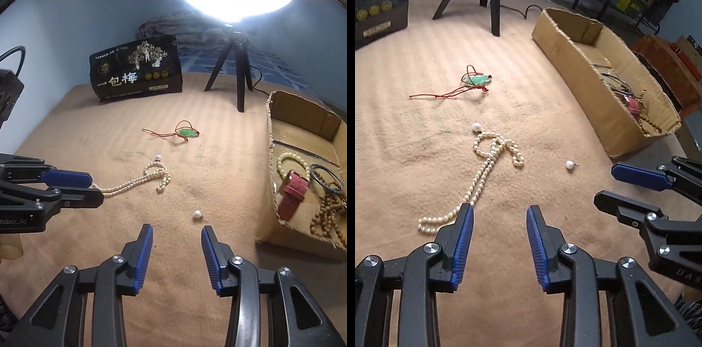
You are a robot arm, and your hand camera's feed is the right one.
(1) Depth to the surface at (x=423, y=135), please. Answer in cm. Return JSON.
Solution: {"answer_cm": 17.0}
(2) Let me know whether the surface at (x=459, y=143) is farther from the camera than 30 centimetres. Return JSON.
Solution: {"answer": false}
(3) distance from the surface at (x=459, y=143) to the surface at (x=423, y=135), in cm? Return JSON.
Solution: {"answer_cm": 3.7}
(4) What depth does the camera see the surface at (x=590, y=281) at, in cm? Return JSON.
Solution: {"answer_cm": 6.5}
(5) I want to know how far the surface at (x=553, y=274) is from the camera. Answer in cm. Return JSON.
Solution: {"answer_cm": 7.5}
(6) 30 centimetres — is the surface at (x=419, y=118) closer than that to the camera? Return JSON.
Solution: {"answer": true}
